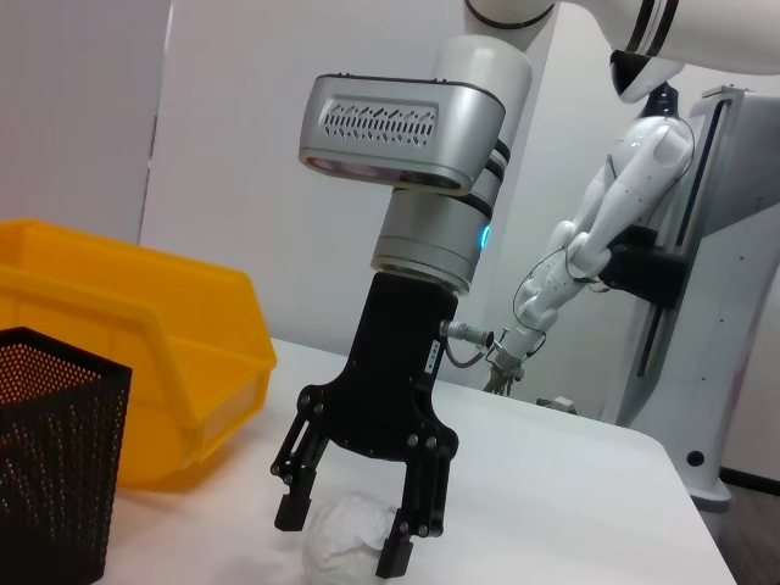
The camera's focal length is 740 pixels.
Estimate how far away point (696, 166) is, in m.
1.918
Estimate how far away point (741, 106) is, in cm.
184.3
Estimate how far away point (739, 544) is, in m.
2.157
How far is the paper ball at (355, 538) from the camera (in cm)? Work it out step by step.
Real size: about 4.2 cm
Edge pixels: (304, 538), (384, 538)
Apparent size = 384 - 304 = 80 px
Depth = focal length * real size / apparent size = 740 * 4.2 / 80 = 38.9 cm
